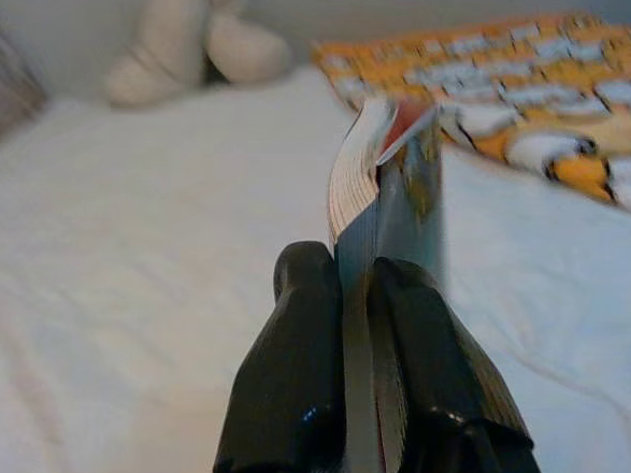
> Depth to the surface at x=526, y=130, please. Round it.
About 21 inches.
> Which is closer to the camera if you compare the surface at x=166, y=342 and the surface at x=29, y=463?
The surface at x=29, y=463.
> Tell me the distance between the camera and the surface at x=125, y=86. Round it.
About 39 inches.
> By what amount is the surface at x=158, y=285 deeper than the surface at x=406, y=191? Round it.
About 12 inches.
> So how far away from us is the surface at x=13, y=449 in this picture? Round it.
About 12 inches.
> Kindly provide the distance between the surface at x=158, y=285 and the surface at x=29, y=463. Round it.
About 7 inches.
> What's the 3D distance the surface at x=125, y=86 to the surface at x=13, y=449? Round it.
About 35 inches.
